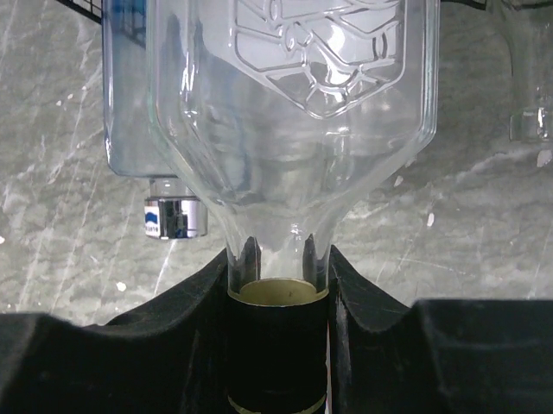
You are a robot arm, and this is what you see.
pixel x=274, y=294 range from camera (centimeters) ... 10.6
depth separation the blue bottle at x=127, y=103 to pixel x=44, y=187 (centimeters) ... 11.1
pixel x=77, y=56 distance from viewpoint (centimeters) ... 28.2
